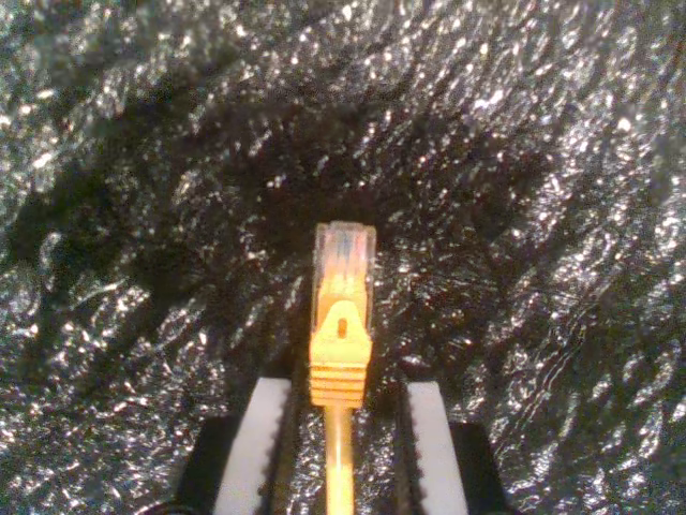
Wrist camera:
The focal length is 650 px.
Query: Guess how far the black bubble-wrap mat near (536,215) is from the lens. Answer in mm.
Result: 137mm
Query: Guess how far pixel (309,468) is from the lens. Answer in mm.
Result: 155mm
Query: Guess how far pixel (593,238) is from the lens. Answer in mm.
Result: 141mm
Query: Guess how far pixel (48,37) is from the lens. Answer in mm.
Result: 108mm
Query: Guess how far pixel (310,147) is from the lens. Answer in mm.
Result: 123mm
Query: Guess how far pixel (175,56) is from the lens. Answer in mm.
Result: 112mm
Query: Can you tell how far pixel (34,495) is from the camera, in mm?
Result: 144mm
